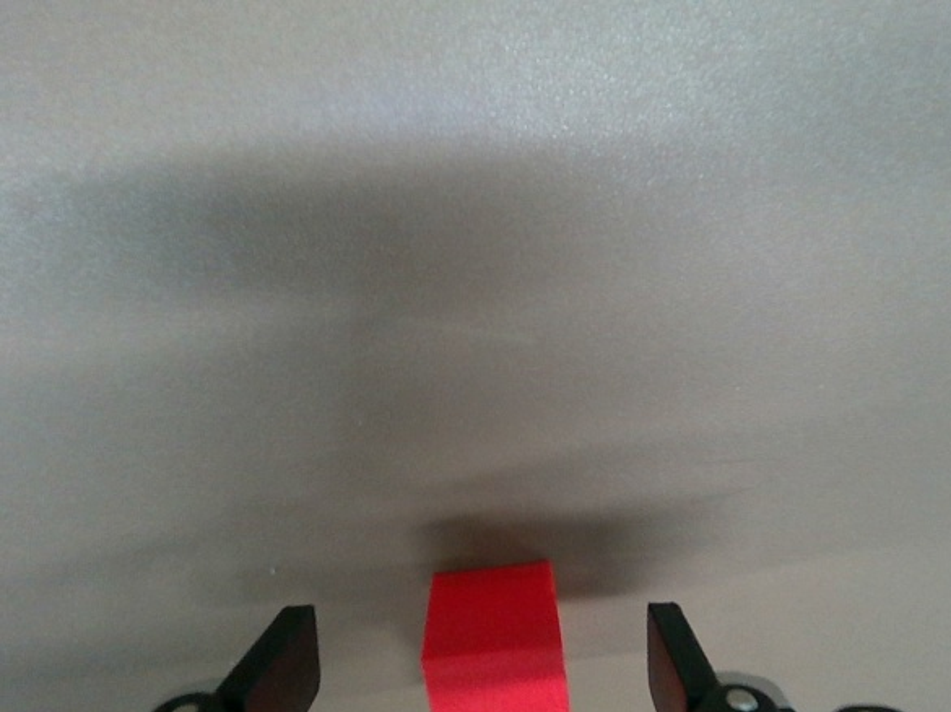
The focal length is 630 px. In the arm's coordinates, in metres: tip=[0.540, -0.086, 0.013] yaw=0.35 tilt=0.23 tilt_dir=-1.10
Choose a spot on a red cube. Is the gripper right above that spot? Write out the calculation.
Red cube: at (493, 646)
Where the gripper would land: (482, 621)
Gap right in the image: about 0.002 m
Gap up in the image: about 0.000 m
Image right, in the arm's axes = (cos(yaw), sin(yaw)) = (cos(0.35), sin(0.35)) = (0.939, 0.343)
Image up, in the arm's axes = (-sin(yaw), cos(yaw)) = (-0.343, 0.939)
Move = gap right * image right + gap up * image up = 0.002 * (0.939, 0.343) + 0.000 * (-0.343, 0.939) = (0.002, 0.001) m
Goal = tip + move = (0.540, -0.086) + (0.002, 0.001) = (0.542, -0.085) m
Length of the move = sqrt(0.002^2 + 0.001^2) = 0.002 m
Lined up (within 0.02 m)? 0.002 < 0.02, so yes
